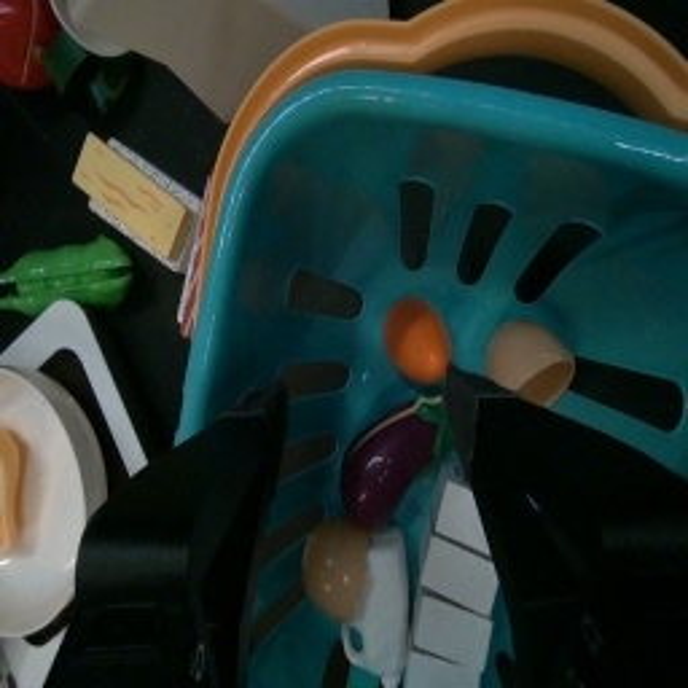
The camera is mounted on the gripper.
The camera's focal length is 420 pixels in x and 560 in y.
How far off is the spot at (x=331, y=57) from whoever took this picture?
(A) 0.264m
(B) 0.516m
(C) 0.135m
C

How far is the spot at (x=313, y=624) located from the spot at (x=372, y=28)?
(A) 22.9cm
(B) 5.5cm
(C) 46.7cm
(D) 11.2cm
A

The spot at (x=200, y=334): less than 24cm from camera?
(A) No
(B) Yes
B

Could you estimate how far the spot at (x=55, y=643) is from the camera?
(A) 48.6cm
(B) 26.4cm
B

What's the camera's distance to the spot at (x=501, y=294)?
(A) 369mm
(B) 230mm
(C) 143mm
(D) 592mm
B

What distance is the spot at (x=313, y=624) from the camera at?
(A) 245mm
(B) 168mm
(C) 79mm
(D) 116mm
A

